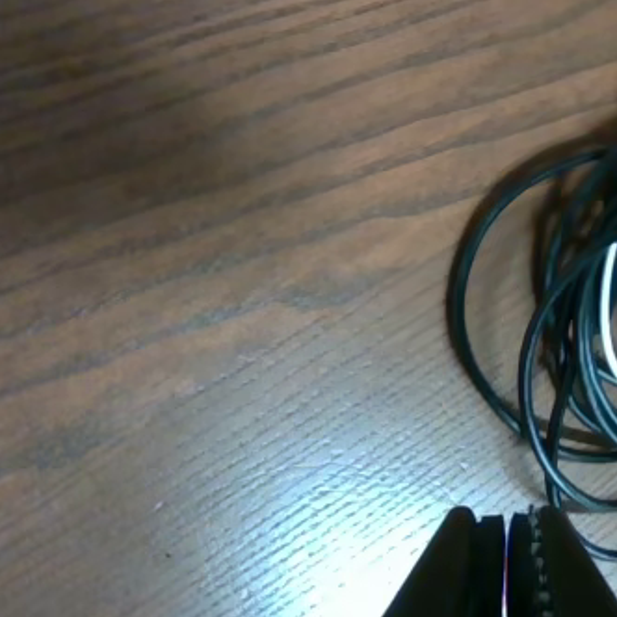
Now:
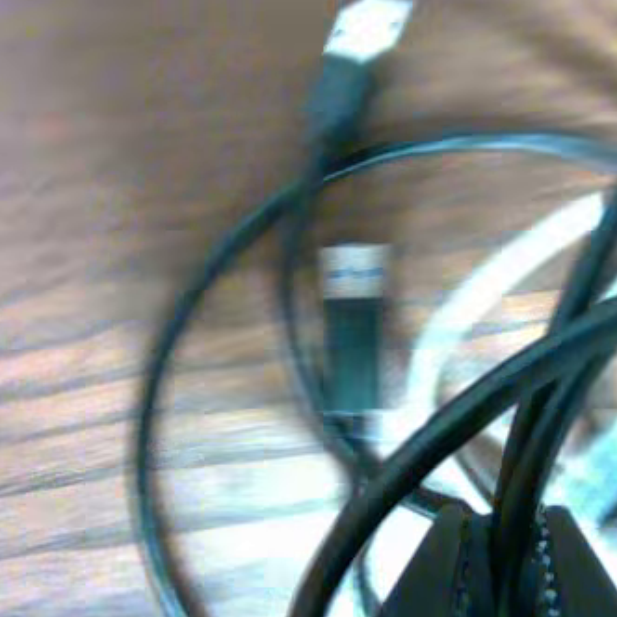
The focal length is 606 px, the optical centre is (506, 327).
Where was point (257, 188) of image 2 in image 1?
out of view
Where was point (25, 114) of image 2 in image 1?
out of view
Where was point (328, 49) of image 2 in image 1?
out of view
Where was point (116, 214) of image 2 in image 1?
out of view
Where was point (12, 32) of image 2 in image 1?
out of view
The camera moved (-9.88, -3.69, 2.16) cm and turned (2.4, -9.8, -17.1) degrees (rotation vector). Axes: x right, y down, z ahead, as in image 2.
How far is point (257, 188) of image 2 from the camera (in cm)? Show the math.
In image 1: out of view, so can't triangulate
Depth by eye: about 14.3 cm
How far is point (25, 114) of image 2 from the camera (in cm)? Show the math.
In image 1: out of view, so can't triangulate
Depth by eye: about 13.0 cm
